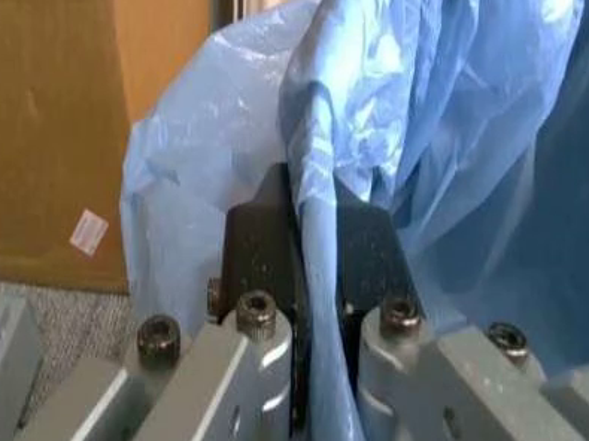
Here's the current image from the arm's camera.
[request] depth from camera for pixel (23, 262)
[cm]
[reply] ~54 centimetres
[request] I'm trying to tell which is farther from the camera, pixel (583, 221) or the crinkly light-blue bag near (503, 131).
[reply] Pixel (583, 221)
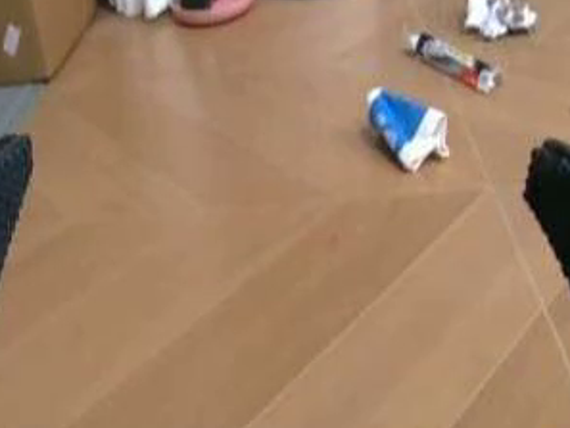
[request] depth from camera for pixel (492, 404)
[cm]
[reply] ~63 centimetres
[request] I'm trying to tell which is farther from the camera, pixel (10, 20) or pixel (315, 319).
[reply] Pixel (10, 20)
